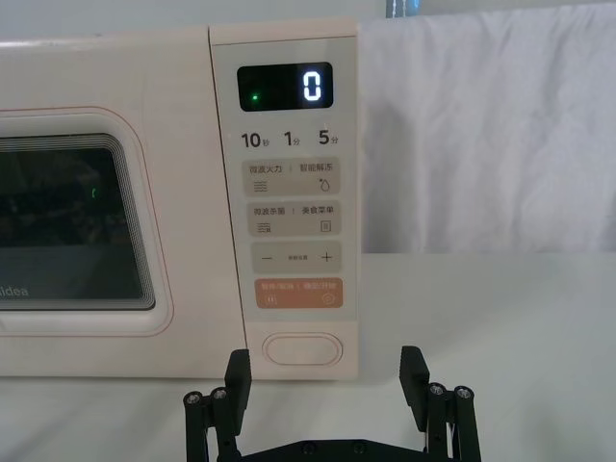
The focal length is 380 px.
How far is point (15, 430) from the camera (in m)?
0.27
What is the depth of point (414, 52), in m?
0.51
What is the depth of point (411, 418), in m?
0.27
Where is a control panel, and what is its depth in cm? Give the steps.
Pixel: (303, 349)
Endpoints: (282, 23), (301, 378)
Span in the image = sqrt((301 - 282)^2 + (378 - 23)^2) = 356 px
Physical span: about 23.6 cm
Distance from the camera = focal length * physical span / span in the image = 380 * 23.6 / 356 = 25.2 cm
